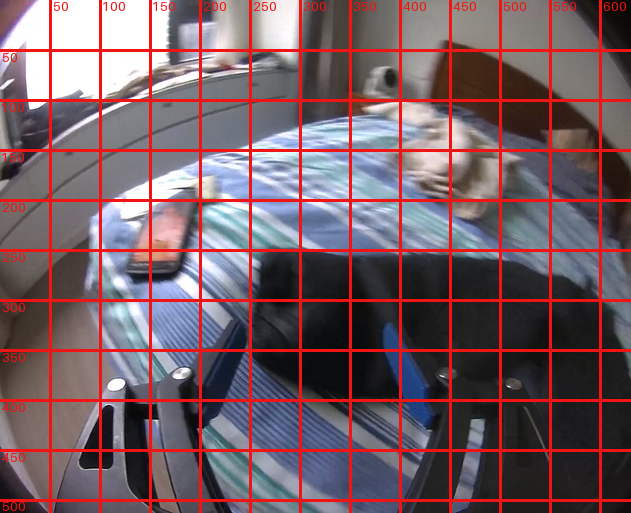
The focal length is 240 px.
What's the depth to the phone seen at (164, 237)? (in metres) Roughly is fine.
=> About 0.26 m
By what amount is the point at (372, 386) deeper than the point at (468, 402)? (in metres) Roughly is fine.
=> About 0.11 m
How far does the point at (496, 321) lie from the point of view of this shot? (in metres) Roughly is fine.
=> About 0.21 m
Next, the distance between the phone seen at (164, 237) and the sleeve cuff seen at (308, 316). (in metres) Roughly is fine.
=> About 0.21 m
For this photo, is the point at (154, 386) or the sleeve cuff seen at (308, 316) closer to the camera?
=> The point at (154, 386)
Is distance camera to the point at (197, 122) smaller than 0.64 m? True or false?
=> False
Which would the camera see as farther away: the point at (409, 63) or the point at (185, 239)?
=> The point at (409, 63)
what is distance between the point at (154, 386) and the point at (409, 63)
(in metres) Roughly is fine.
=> About 2.10 m
